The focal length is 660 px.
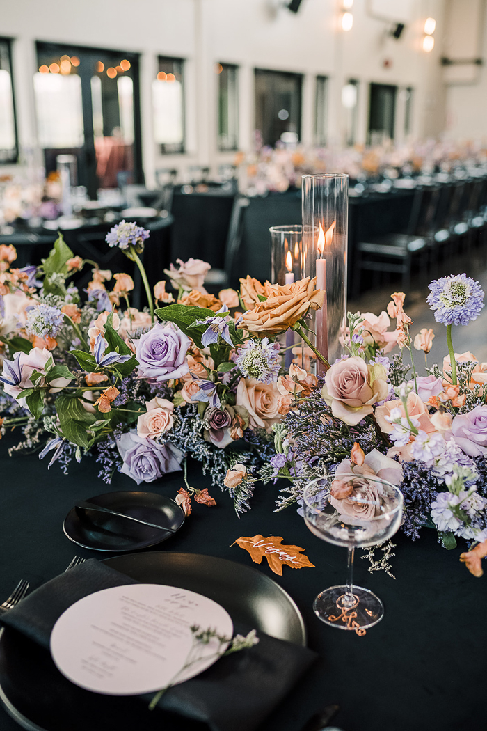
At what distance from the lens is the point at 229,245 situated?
12.5 feet

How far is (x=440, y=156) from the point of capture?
9242 millimetres

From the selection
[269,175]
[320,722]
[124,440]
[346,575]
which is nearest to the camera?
[320,722]

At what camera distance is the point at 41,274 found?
1.30 metres

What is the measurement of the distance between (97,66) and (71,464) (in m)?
8.24

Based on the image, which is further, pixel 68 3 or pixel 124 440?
pixel 68 3

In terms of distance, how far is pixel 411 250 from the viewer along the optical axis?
17.9ft

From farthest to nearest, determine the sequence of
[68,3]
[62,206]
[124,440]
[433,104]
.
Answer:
[433,104], [68,3], [62,206], [124,440]

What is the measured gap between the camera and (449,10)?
16297mm

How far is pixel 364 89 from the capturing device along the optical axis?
13.4 meters

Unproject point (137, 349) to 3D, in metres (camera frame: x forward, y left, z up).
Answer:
(0.97, 0.16, 0.02)

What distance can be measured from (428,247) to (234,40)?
533cm

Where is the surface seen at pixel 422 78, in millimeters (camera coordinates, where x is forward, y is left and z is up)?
(15539, -4225, 6769)

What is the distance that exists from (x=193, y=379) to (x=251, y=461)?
0.56 ft

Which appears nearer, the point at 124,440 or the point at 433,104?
the point at 124,440

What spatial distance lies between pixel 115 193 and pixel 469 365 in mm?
5578

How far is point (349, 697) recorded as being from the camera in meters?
0.63

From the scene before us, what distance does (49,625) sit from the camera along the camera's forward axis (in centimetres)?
67

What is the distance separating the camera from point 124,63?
338 inches

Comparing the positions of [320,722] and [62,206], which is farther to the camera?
[62,206]

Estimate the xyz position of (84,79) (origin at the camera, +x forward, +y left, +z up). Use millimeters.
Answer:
(8141, 1964, 3529)

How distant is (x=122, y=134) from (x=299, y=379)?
863cm

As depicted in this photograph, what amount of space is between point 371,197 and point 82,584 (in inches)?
210
